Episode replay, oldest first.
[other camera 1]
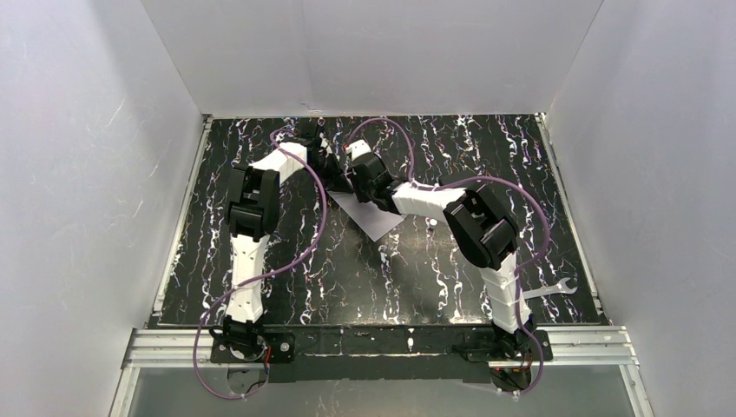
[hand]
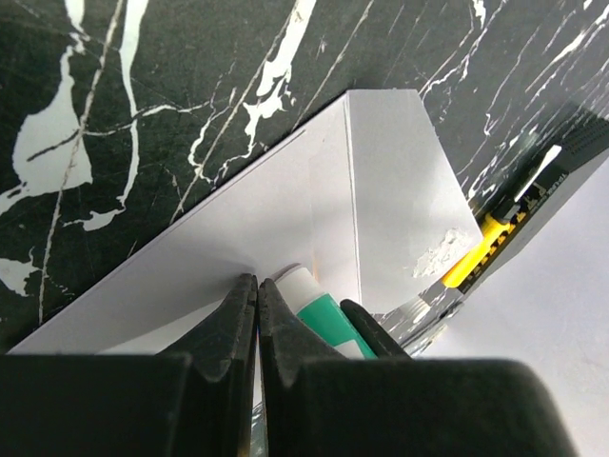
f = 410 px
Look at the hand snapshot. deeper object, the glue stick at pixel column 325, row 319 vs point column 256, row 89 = the glue stick at pixel column 325, row 319
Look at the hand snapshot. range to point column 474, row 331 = 79.5 cm
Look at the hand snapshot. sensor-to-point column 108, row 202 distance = 8.4 cm
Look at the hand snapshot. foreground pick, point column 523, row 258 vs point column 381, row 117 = point column 381, row 117
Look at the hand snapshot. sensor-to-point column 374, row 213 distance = 17.7 cm
